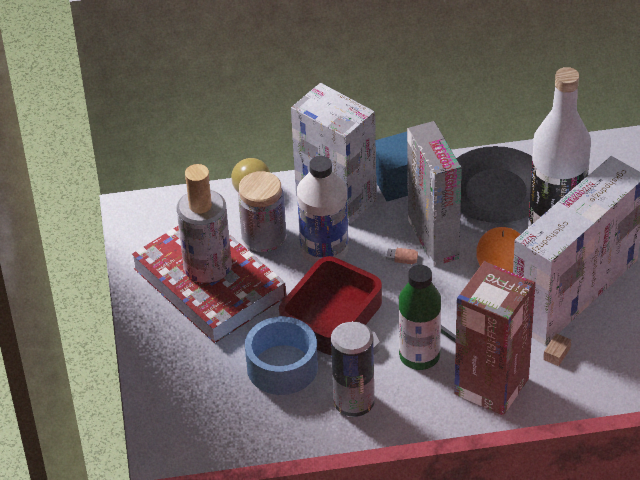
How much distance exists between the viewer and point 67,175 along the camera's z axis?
4.095m

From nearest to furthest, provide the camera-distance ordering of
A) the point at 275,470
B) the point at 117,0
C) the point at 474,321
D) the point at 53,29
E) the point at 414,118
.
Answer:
the point at 275,470, the point at 474,321, the point at 117,0, the point at 414,118, the point at 53,29

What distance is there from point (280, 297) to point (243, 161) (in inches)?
8.94

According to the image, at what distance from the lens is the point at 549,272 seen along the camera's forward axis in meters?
2.553

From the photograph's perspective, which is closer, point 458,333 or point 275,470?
point 275,470

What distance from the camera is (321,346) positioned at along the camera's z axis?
2653mm

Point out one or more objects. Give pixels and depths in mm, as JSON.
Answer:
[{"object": "plate", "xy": [495, 184], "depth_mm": 2860}, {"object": "jar", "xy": [262, 211], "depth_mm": 2724}]

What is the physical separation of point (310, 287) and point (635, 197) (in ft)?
1.486

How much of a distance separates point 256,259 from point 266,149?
0.583 metres

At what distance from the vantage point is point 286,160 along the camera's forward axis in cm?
331.9

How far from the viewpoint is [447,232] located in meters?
2.720

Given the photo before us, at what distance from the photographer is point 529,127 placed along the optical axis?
3349mm

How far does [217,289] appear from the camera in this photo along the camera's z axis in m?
2.703

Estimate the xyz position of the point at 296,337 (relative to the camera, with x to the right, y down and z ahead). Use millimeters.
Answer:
(-31, 129, 2652)

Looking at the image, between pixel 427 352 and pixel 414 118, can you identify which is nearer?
pixel 427 352

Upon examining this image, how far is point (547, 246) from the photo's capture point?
2.554m

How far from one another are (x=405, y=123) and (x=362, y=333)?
857 mm

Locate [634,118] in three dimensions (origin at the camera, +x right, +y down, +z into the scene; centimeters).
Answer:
(52.9, -20.4, 337.0)
